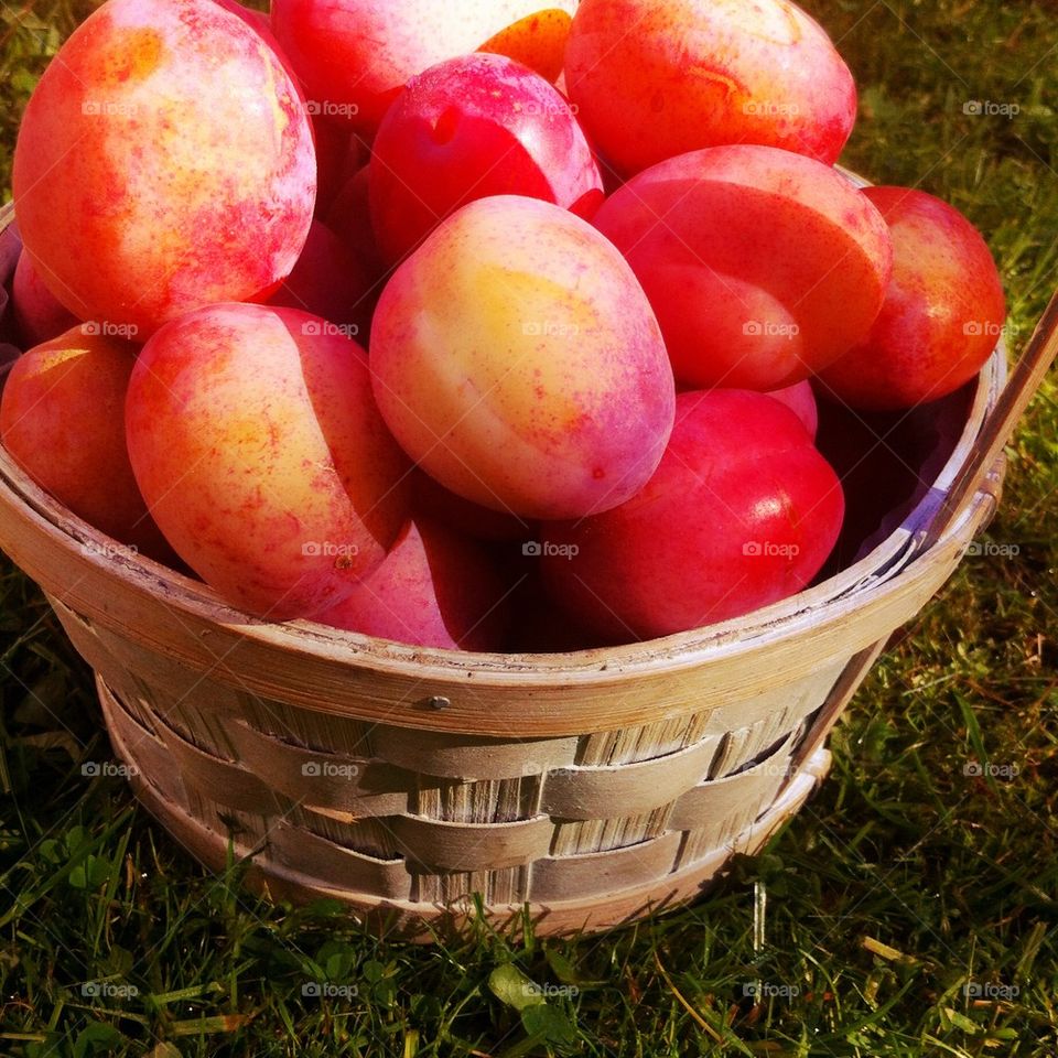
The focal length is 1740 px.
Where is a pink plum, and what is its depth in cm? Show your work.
Location: (524, 363)
Endpoints: (440, 226), (612, 506)
Apparent span = √((612 − 440)² + (506 − 226)²) = 329 px
True span ≈ 5.0 cm
Depth = focal length × true span / apparent span = 1740 × 5.0 / 329 = 26.4 cm
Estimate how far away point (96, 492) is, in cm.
29.1
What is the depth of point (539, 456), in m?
0.265
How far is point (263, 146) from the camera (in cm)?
28.0
